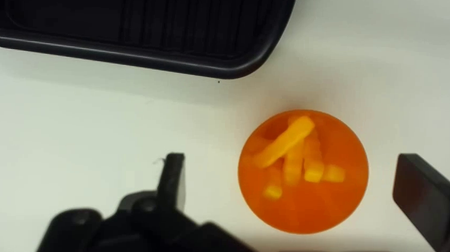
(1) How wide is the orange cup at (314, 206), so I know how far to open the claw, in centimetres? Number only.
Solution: 9.0
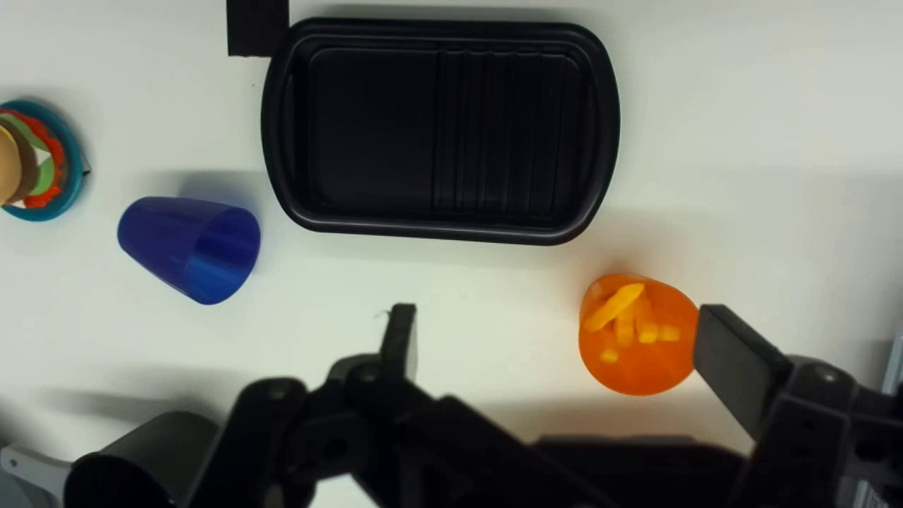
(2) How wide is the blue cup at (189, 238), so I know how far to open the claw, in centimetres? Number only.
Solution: 6.6
